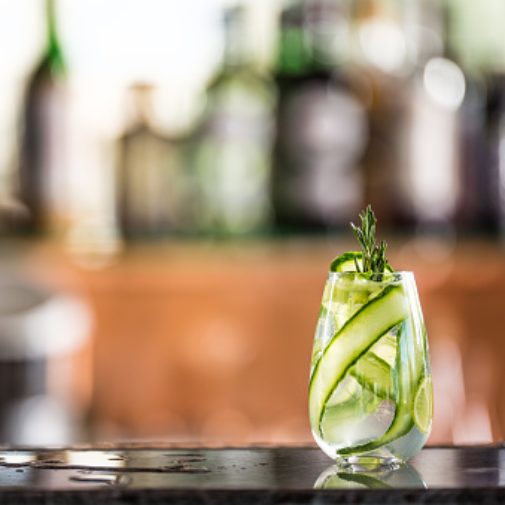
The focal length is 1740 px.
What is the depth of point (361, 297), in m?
1.082
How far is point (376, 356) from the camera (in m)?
1.068
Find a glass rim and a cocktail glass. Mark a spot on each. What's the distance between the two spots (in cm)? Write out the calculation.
Glass rim: pixel (365, 273), depth ≈ 108.8 cm
Cocktail glass: pixel (370, 371), depth ≈ 106.7 cm
Difference across the image ≈ 6.0 cm
Depth difference = 108.8 - 106.7 = 2.1 cm
Total distance = √(difference across the image² + depth difference²) = √(6.0² + 2.1²) = 6.4 cm
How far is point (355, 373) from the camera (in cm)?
106.8
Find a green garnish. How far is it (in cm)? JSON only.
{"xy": [370, 246], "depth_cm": 111.9}
